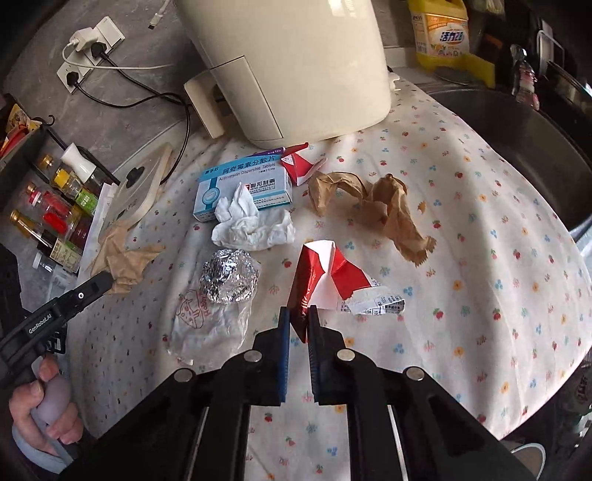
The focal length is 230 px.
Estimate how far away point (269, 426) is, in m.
0.130
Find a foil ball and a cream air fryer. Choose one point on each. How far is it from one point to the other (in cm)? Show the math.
Foil ball: at (229, 276), depth ≈ 15.8 cm
Cream air fryer: at (292, 62), depth ≈ 15.7 cm
Gap across the image ≈ 20.0 cm
Depth gap = 15.8 - 15.7 = 0.1 cm
Distance = √(gap across the image² + depth gap²) = √(20.0² + 0.1²) = 20.0 cm
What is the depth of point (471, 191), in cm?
14.6
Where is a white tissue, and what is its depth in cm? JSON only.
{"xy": [251, 221], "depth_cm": 19.7}
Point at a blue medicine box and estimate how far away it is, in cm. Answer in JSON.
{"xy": [244, 181], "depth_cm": 22.0}
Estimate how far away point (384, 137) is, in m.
0.226
